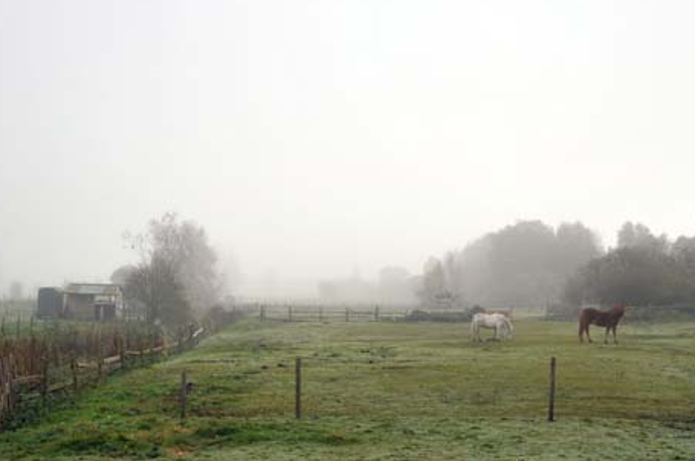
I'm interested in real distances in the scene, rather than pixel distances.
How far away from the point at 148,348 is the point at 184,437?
16.8 meters

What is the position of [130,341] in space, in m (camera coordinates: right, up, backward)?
(-9.45, -4.88, -31.39)

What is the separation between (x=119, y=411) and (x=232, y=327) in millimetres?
37887

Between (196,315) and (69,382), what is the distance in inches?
1567

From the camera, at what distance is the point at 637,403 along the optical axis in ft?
60.0

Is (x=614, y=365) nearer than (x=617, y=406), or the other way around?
(x=617, y=406)

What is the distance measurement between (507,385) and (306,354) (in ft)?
37.0

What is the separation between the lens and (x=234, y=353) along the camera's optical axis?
103 feet

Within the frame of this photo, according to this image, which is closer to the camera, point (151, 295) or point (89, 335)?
point (89, 335)

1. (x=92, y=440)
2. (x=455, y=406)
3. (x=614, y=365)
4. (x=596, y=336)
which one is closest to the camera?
(x=92, y=440)

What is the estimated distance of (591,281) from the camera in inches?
2653

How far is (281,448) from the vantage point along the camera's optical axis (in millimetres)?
13422

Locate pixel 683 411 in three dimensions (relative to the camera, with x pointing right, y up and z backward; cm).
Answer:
(815, -442, -1735)

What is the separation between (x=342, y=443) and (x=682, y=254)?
224 ft

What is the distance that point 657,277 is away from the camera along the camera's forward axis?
6241cm

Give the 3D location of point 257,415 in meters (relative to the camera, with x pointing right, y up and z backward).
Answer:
(-2.06, -4.28, -16.41)

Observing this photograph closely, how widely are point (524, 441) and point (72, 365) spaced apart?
13.4 meters

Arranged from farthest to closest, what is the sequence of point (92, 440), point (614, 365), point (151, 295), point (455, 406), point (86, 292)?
point (86, 292) → point (151, 295) → point (614, 365) → point (455, 406) → point (92, 440)

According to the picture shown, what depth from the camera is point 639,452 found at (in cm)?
1286

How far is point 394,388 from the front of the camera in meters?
20.6

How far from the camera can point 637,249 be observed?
214ft

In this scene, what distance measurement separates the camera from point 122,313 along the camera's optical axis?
64.7 m

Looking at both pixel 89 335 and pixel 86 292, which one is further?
pixel 86 292
